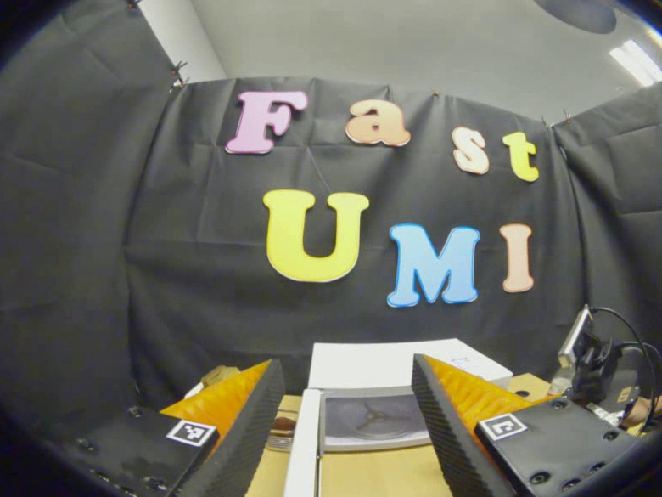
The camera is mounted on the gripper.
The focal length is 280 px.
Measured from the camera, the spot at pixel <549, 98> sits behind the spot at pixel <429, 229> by 713 millimeters.
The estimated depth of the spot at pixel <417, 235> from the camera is 913 millimeters.
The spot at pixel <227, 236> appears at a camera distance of 832 millimeters.
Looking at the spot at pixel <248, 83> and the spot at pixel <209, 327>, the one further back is the spot at pixel <248, 83>.
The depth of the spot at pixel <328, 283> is 863 millimeters.
